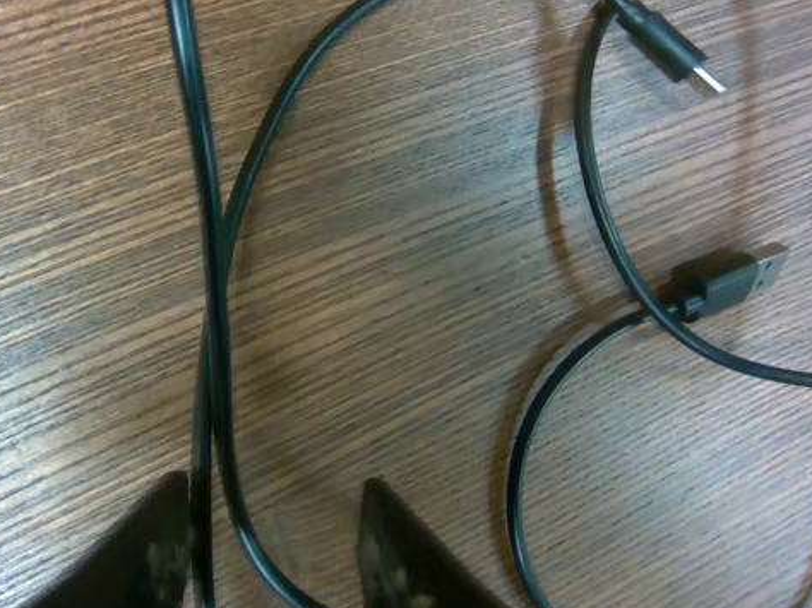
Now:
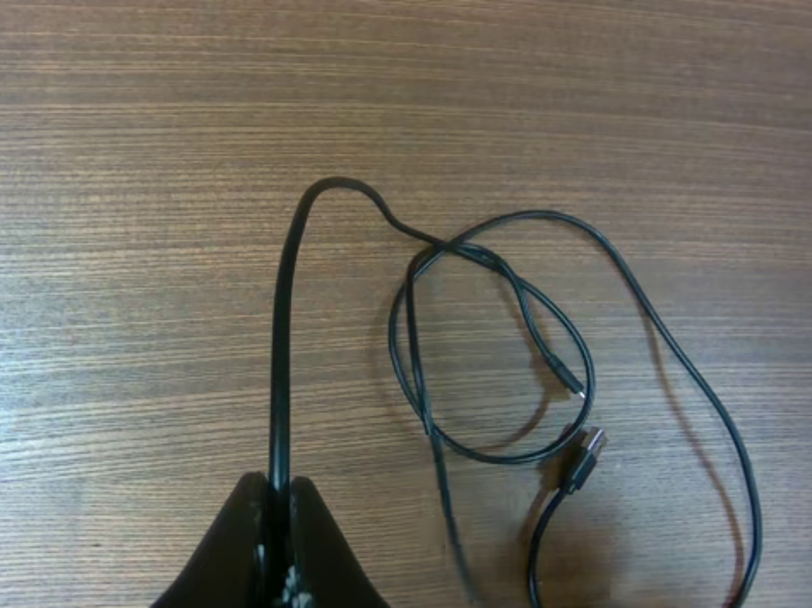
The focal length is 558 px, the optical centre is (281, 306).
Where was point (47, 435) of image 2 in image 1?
out of view
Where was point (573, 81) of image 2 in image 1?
out of view
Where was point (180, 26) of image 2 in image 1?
out of view
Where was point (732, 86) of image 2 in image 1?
out of view
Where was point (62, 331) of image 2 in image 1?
out of view
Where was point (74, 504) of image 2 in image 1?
out of view
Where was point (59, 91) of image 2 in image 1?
out of view
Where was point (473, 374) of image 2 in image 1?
[114, 338]
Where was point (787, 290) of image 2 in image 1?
out of view
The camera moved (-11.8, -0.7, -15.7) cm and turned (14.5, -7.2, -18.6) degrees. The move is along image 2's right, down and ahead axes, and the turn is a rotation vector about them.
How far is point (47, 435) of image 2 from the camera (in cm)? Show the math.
Same point in image 1: out of view, so can't triangulate
Depth ~ 24.0 cm
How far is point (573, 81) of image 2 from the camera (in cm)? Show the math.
Same point in image 1: out of view, so can't triangulate
Depth ~ 30.0 cm
